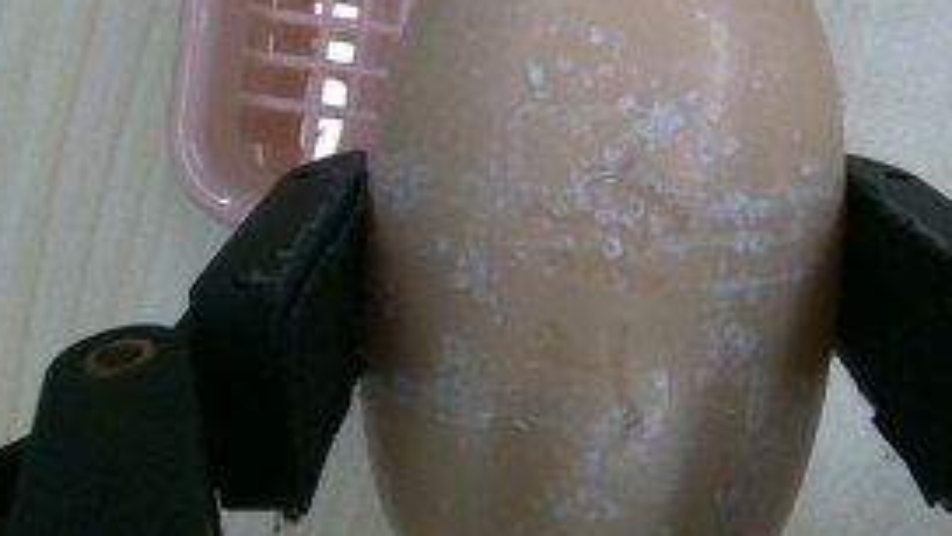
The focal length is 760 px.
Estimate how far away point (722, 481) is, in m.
0.08
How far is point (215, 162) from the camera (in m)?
0.16
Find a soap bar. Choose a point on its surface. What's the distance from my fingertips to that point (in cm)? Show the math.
Where the fingertips would meet: at (590, 208), depth ≈ 11.4 cm
Soap bar: at (610, 148), depth ≈ 7.3 cm
Ahead = object depth - fingertip depth = 7.3 - 11.4 = -4.1 cm
Right of the fingertips ≈ -0.1 cm
Down from the fingertips ≈ -0.8 cm
Straight-line distance = sqrt(ahead^2 + right^2 + down^2) = sqrt((-4.1)^2 + (-0.1)^2 + (-0.8)^2) = 4.2 cm
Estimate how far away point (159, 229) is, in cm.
18.9
